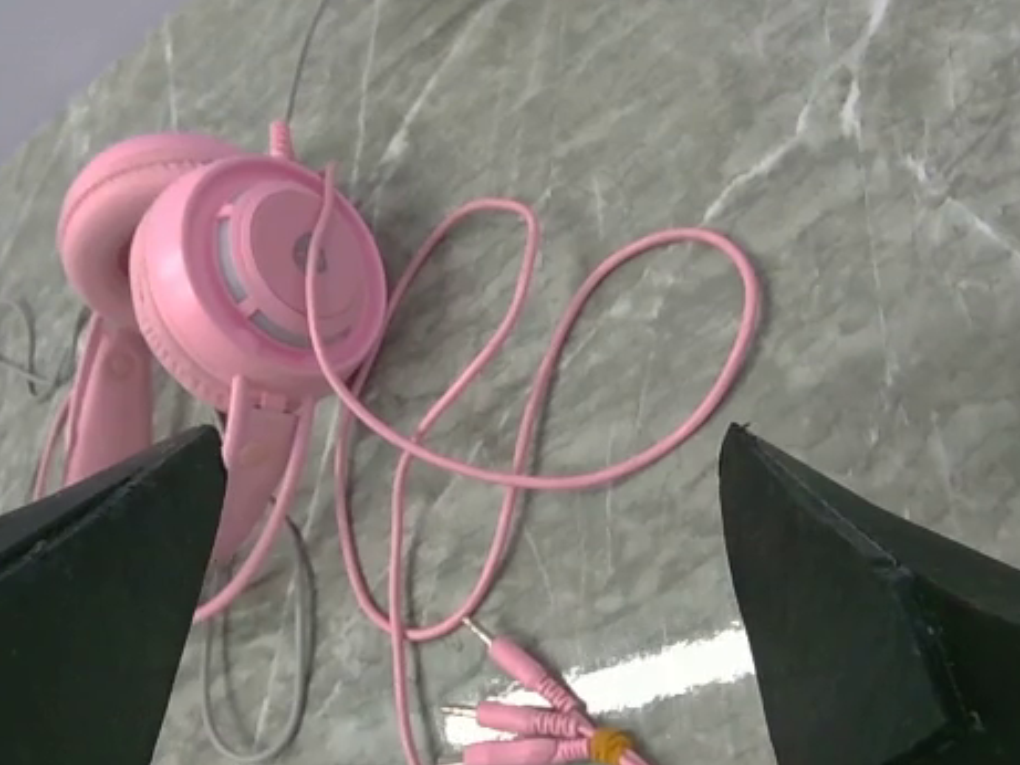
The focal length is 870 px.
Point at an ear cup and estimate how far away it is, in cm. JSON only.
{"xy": [113, 191], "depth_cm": 36.9}
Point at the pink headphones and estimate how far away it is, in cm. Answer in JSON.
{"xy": [182, 226], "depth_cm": 31.7}
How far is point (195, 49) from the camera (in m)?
0.60
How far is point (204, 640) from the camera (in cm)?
37.9
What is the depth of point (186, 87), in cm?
58.7
